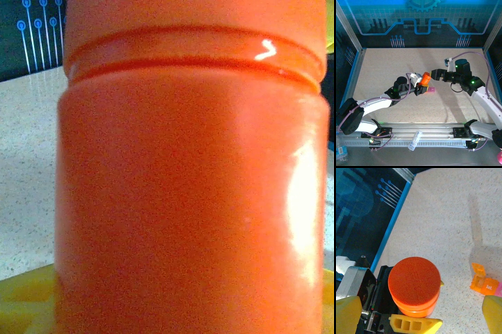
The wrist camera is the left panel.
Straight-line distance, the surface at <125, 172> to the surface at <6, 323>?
About 4cm.
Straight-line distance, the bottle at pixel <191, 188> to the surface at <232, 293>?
About 2cm.
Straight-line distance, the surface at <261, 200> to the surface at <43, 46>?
About 67cm.
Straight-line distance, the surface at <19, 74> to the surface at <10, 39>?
About 7cm.
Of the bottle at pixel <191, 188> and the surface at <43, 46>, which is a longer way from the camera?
The surface at <43, 46>.
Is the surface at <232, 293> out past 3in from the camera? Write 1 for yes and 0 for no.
0
